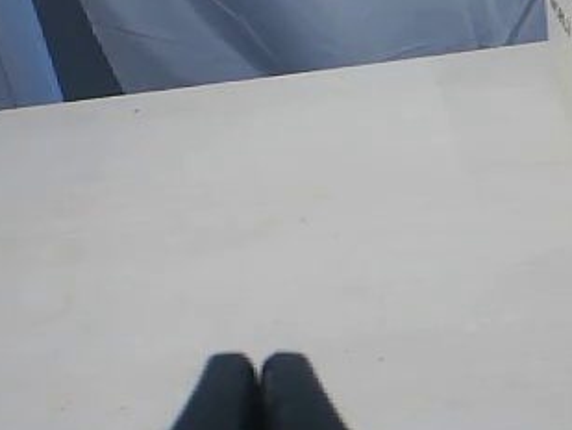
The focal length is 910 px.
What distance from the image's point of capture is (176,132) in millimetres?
637

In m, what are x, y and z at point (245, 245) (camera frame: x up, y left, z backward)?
(-0.017, 0.023, -0.502)

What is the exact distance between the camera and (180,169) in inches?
23.15

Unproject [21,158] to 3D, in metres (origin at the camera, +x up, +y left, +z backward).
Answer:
(0.040, 0.188, -0.641)

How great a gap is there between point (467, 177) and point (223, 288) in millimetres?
159

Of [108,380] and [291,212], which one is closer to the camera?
[108,380]

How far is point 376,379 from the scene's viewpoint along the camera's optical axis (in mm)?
400

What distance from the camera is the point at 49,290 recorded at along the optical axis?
49.5 cm

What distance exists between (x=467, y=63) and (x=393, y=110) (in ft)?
0.272

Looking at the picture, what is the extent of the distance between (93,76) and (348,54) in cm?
32.6

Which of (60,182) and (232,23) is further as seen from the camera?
(232,23)

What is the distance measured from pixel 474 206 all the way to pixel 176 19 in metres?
0.517

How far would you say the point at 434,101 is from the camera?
617 millimetres

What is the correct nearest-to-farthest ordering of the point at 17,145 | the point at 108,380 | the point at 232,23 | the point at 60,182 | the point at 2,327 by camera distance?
the point at 108,380
the point at 2,327
the point at 60,182
the point at 17,145
the point at 232,23

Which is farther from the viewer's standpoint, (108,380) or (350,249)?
(350,249)

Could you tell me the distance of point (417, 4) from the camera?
82.8 centimetres

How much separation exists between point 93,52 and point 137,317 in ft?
2.019

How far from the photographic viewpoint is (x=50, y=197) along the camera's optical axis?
58.4 centimetres

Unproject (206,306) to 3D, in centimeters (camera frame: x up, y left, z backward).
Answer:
(-4.6, 4.0, -46.1)

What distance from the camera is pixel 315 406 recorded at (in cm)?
10.1

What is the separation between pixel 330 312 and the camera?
444mm

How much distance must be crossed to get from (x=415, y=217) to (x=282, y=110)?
17.6cm

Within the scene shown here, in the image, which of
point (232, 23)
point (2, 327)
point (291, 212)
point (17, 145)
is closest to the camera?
point (2, 327)
